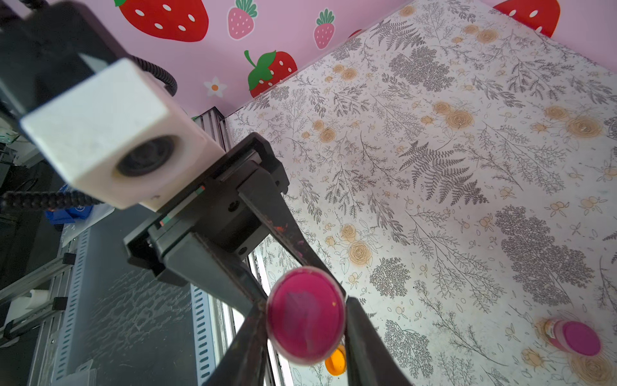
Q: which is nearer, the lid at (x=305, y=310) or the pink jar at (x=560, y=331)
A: The lid
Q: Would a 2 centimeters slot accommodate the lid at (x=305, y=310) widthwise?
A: No
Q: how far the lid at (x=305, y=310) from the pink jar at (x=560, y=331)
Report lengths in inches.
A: Approximately 14.4 inches
